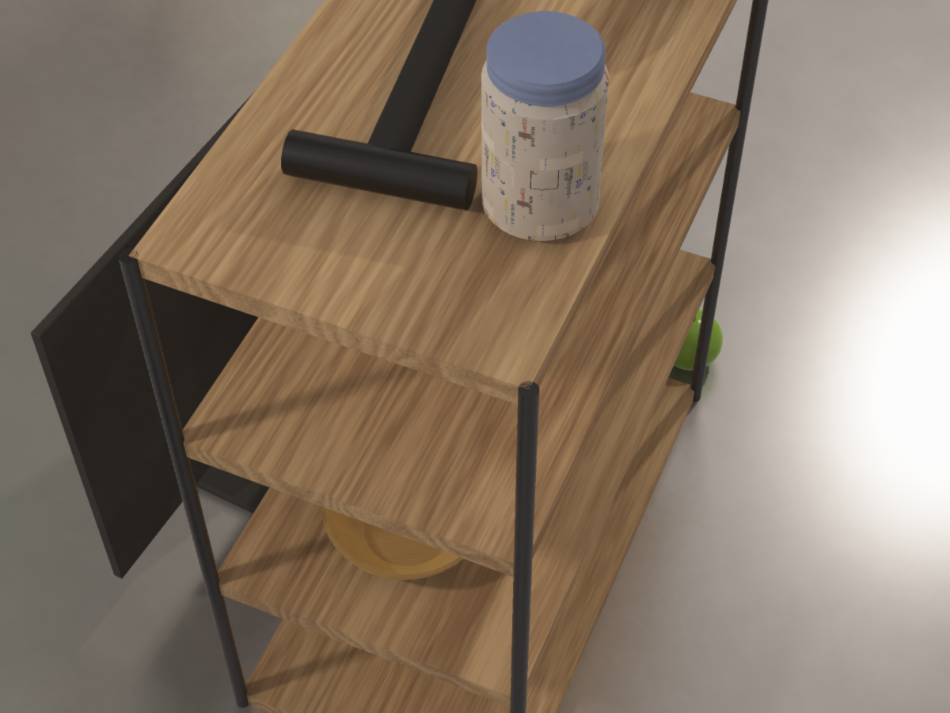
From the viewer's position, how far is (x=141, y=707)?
131.3 centimetres

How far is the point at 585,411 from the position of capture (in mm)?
1044

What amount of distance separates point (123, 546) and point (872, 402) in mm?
704

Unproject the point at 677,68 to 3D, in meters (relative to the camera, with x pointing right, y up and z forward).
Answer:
(0.126, 0.179, 0.993)

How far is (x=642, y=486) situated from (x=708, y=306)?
0.17 metres

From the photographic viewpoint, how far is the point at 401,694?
130.2 cm

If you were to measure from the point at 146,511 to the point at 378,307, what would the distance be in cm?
50.1

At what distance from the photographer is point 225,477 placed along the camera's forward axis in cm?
144.6

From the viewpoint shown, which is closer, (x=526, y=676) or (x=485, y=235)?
(x=485, y=235)

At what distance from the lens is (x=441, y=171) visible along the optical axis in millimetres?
900

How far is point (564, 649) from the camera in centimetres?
132.7

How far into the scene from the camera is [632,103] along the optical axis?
0.97 metres

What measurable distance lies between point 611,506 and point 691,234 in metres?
0.36

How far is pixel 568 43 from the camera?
82.9cm

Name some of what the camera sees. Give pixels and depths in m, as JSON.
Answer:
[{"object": "hammer", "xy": [397, 129], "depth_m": 0.923}]

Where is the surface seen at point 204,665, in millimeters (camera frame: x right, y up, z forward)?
(-226, -258, 1338)

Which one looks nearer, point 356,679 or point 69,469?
point 356,679

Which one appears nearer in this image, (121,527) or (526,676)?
(526,676)
